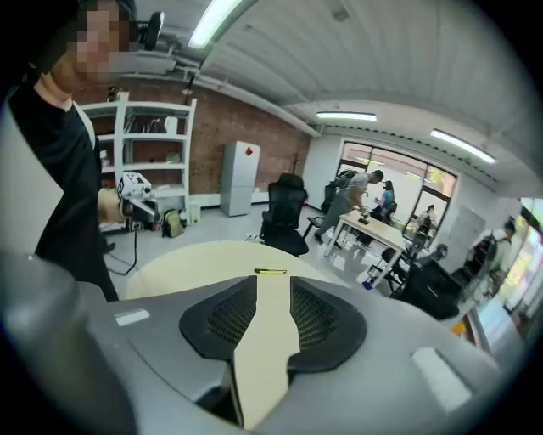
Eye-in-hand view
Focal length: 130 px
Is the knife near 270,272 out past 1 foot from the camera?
yes
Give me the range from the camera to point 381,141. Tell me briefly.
8.9 feet.
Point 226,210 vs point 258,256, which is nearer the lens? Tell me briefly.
Point 258,256, it seems.
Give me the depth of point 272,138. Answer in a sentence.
It's roughly 10.6 feet from the lens.
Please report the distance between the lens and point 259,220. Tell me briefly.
Maybe 9.2 feet.
